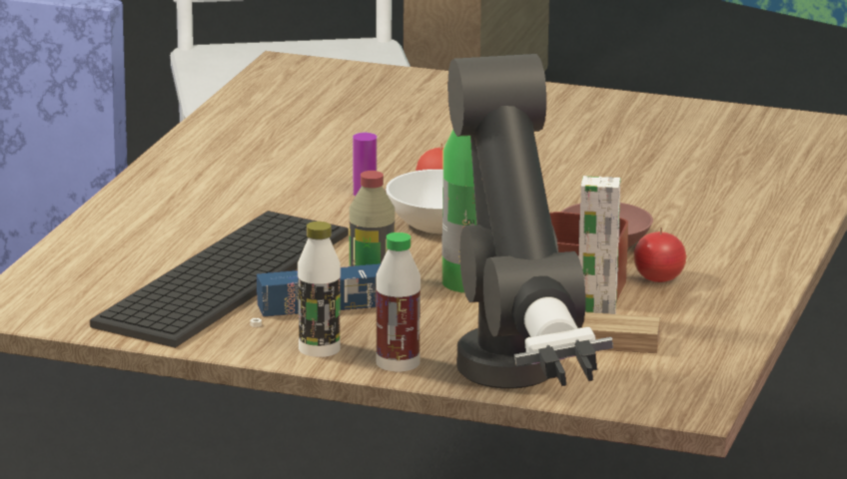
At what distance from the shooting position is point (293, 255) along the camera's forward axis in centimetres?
408.5

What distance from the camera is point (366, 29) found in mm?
7394

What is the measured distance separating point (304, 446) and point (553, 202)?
1101 mm

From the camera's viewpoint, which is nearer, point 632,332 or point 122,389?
point 632,332

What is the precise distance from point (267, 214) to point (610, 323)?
23.60 inches

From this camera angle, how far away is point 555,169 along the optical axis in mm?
4440

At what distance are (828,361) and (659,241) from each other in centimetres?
165.9

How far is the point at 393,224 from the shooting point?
399.6cm

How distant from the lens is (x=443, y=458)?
205.71 inches

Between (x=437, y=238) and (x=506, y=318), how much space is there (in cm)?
60.0

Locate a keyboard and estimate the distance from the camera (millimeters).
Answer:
(211, 281), 3998 millimeters

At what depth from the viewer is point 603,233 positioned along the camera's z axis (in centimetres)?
386.8

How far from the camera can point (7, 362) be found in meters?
5.578

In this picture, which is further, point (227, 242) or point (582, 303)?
point (227, 242)

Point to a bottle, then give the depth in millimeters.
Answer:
[398,306], 3749 millimeters

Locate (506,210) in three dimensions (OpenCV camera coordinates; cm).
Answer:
(9.9, -3.5, 365.3)

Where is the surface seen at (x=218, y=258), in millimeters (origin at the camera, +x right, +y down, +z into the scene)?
(-273, 26, 4071)

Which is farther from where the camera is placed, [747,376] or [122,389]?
[122,389]

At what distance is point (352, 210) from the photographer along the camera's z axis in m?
3.988
